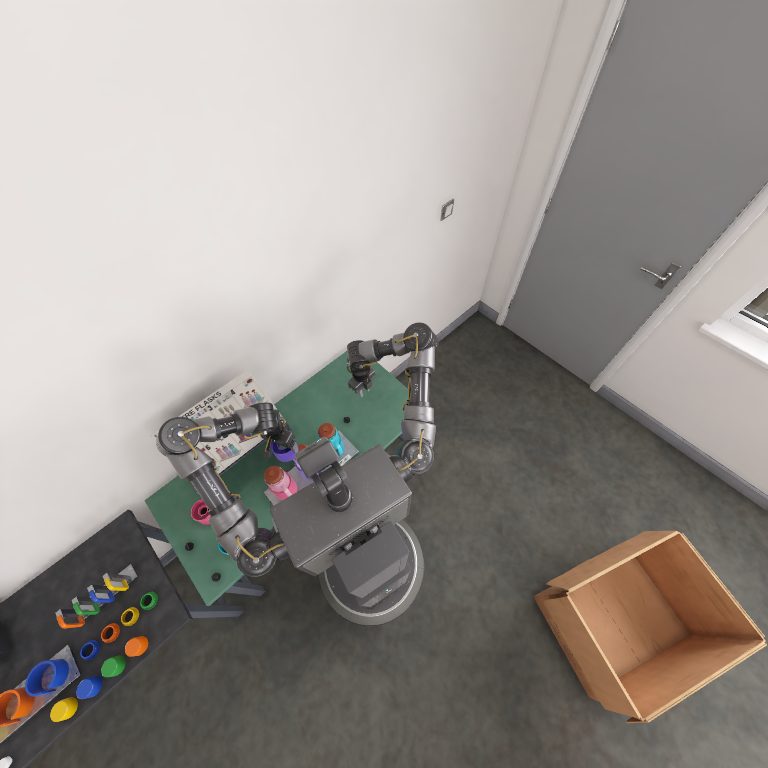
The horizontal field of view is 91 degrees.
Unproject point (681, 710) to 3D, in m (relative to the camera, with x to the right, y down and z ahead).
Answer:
(1.426, 1.565, 1.805)

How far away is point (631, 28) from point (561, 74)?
29.9 cm

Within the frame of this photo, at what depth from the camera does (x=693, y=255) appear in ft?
5.78

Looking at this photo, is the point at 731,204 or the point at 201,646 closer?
the point at 731,204

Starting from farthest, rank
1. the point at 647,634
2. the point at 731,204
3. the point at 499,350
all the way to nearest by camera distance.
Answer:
1. the point at 499,350
2. the point at 647,634
3. the point at 731,204

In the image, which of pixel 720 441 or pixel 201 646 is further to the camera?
pixel 720 441

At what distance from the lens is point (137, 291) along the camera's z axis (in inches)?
42.86

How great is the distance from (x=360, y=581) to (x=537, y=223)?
2.18 m

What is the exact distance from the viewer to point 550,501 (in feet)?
7.61

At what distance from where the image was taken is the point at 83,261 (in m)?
0.95

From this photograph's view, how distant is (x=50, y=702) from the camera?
1.29m

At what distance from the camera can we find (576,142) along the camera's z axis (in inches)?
72.39

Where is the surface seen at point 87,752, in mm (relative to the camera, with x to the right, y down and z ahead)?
(-1395, 1734, 1772)

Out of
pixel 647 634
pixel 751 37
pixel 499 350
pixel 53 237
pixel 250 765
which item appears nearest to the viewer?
pixel 53 237

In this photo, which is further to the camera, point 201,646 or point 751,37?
point 201,646

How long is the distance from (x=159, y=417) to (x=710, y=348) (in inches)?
103.39

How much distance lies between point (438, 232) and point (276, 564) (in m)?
2.06

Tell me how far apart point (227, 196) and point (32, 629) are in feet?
5.63

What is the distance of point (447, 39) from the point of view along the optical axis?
128.3cm

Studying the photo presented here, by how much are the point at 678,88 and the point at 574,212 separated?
63.7cm

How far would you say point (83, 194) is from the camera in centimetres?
86.4

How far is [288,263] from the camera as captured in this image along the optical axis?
4.645 ft

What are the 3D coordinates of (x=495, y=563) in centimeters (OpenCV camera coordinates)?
(63.6, 102.4, 214.9)
